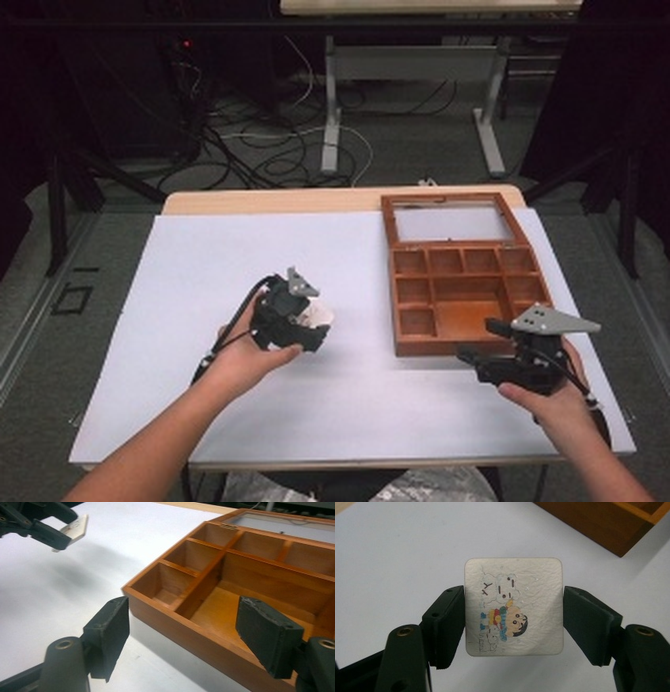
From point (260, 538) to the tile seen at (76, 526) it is 27.2 cm.
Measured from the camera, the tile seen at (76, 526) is 25.5 cm away.
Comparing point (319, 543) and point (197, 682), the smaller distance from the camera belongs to point (197, 682).
